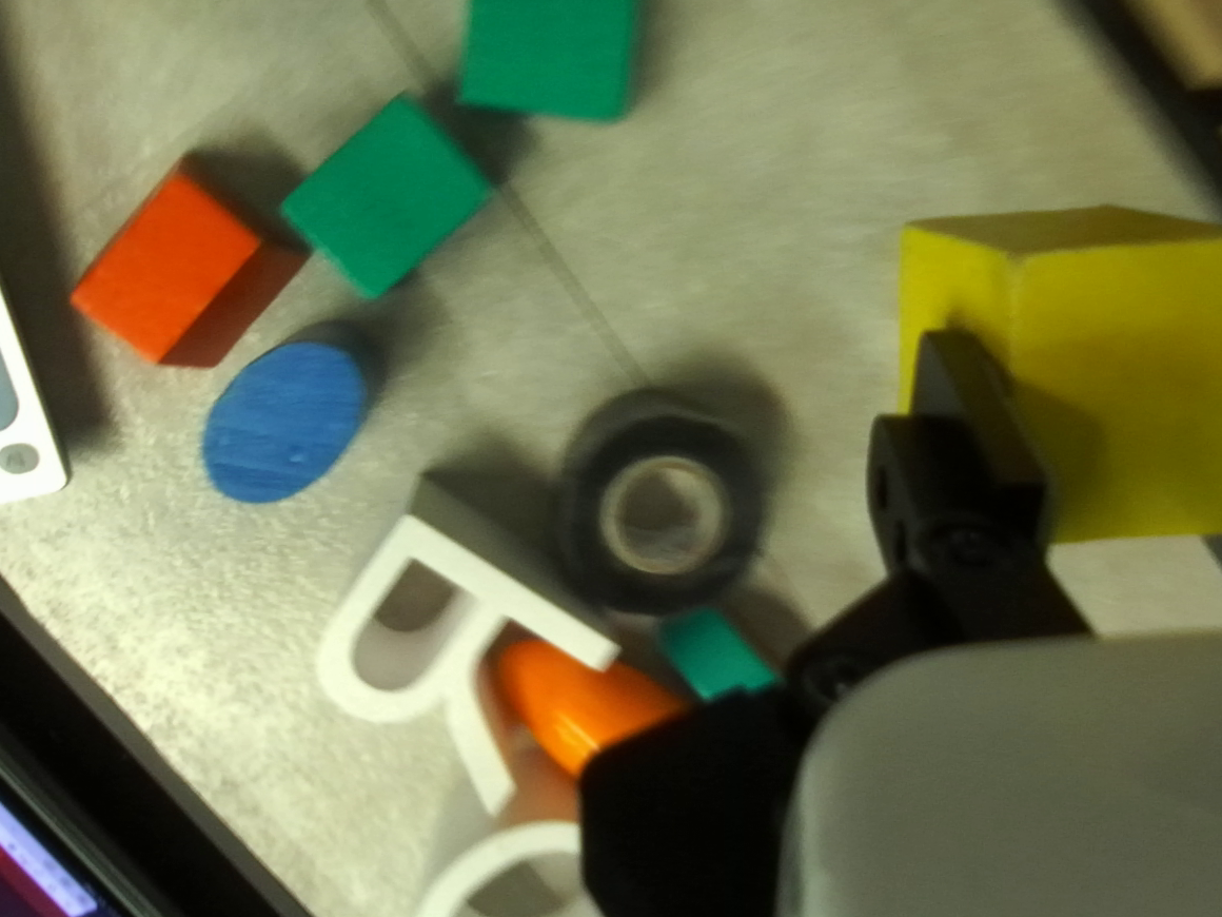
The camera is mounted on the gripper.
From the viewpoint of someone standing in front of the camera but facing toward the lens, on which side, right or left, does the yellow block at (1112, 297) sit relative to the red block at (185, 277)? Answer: Left
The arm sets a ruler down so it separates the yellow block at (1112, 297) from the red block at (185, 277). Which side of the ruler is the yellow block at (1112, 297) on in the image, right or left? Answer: Right
